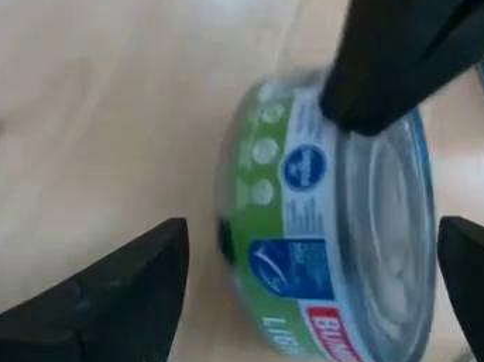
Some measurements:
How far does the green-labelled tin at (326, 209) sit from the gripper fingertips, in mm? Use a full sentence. The separation between the fingertips and the green-labelled tin at (326, 209) measures 21 millimeters.
